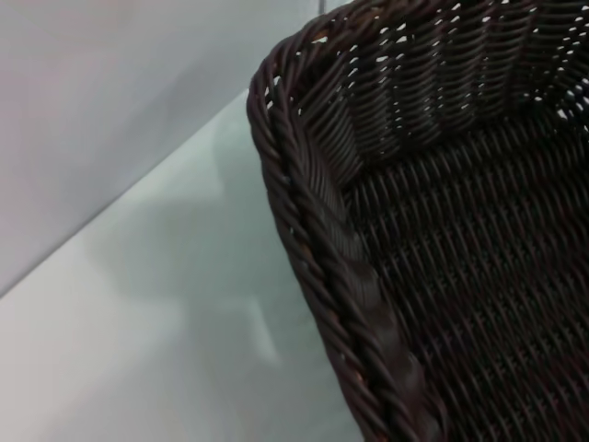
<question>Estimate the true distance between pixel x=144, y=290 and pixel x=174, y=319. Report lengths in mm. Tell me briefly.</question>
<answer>Around 23 millimetres.</answer>
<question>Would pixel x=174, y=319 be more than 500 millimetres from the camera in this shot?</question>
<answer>no</answer>
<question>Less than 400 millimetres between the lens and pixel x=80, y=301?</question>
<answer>yes</answer>
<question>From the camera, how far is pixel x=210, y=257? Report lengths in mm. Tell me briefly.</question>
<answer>Somewhere near 309 millimetres.</answer>
